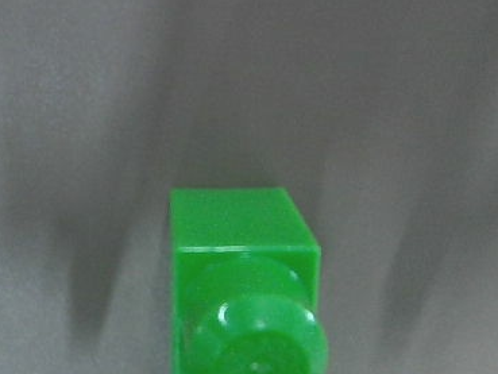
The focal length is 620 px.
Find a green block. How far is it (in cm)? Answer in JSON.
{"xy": [250, 342], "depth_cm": 13.1}
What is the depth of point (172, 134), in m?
0.169
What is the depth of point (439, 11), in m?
0.164
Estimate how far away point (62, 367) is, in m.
0.183
